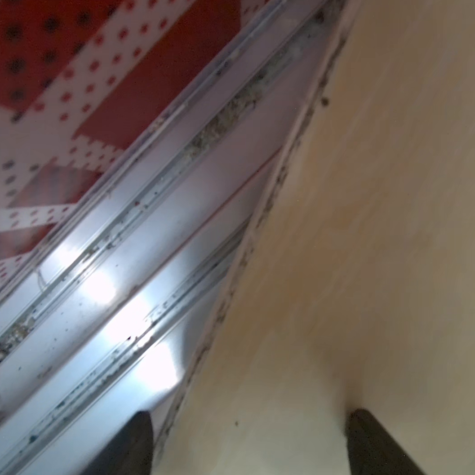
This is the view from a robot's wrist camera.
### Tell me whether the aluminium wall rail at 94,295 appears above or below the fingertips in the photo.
above

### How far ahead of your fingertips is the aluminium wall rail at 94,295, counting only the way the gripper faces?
about 58 millimeters

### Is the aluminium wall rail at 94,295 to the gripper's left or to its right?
left

